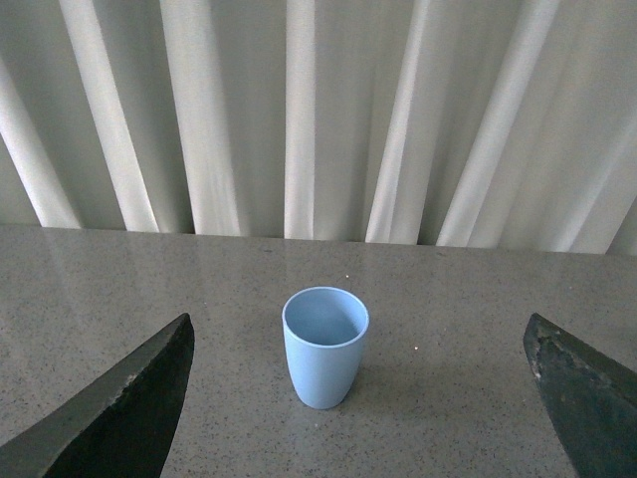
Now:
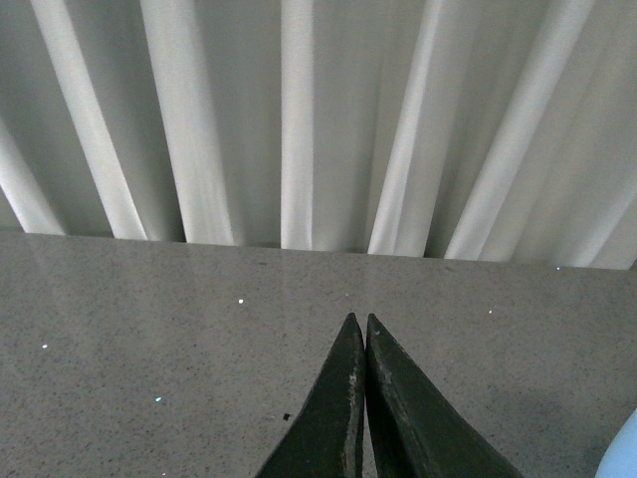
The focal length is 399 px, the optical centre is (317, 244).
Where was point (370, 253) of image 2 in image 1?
[367, 241]
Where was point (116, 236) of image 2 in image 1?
[130, 229]
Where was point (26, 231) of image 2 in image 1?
[43, 225]
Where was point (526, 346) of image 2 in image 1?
[511, 316]
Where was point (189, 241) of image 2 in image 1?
[198, 233]
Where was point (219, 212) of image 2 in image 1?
[227, 204]
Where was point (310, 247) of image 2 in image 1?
[311, 236]
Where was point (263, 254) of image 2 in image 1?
[268, 243]
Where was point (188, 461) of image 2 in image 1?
[208, 412]
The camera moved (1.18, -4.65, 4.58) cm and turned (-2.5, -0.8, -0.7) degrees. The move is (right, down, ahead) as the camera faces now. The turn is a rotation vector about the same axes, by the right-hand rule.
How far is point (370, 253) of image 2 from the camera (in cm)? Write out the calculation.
Match in image 1: (367, 241)
Lens distortion: small
Corrected for the turn = (367, 241) rotated by (2.5, 0.8, 0.7) degrees = (373, 224)
Parallax in y = 224 - 253 = -29 px
Pixels from centre = 224 - 244 = -20 px
Depth = (focal length × move down - pixels from centre × move ahead) / parallax = (399 × (-4.65) - (-20) × 4.58) / (-29) = (-1855.35 - (-91.6)) / (-29) = -1763.75 / (-29) = 60.8 cm
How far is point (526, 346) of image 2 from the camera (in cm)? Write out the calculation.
Match in image 1: (511, 316)
Lens distortion: small
Corrected for the turn = (511, 316) rotated by (2.5, 0.8, 0.7) degrees = (516, 301)
Parallax in y = 301 - 346 = -45 px
Pixels from centre = 301 - 244 = 57 px
Depth = (focal length × move down - pixels from centre × move ahead) / parallax = (399 × (-4.65) - 57 × 4.58) / (-45) = (-1855.35 - 261.06) / (-45) = -2116.41 / (-45) = 47.0 cm
